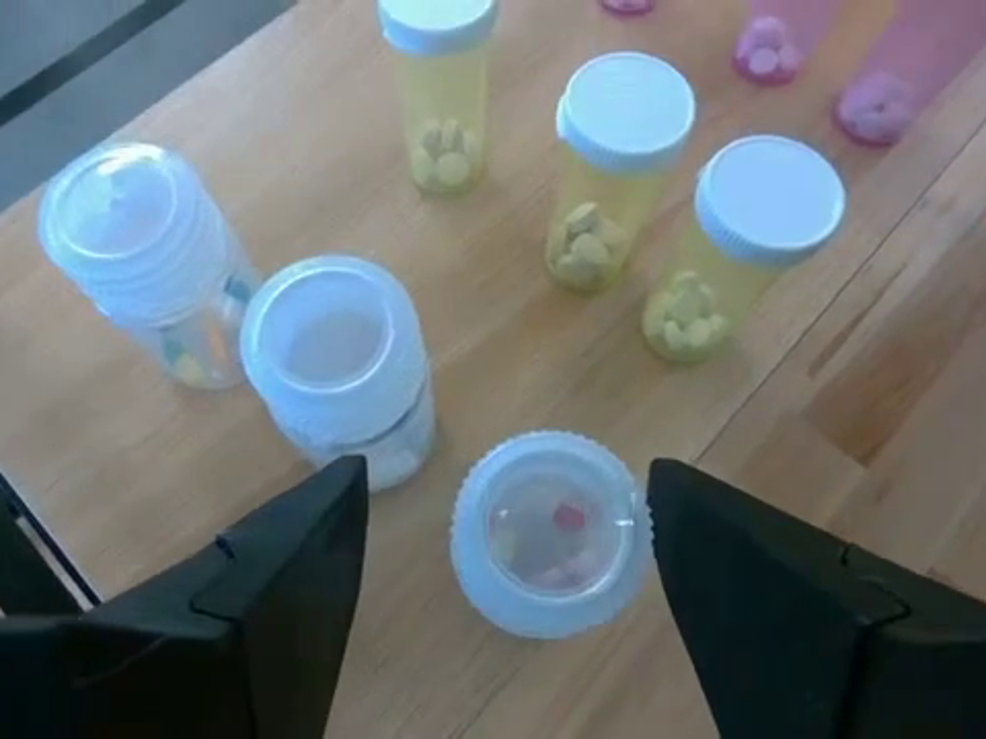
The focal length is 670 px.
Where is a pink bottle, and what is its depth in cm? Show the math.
Pixel: (787, 31)
Edges: (738, 42), (820, 42)
Size in pixels = 820 − 738 = 82 px
Actual size ≈ 2.5 cm
Depth = focal length × actual size ÷ size in pixels = 670 × 2.5 ÷ 82 = 20.4 cm
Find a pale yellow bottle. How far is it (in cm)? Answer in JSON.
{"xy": [769, 193], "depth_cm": 12.7}
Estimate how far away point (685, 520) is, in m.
0.092
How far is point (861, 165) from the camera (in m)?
0.202
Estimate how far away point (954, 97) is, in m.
0.210
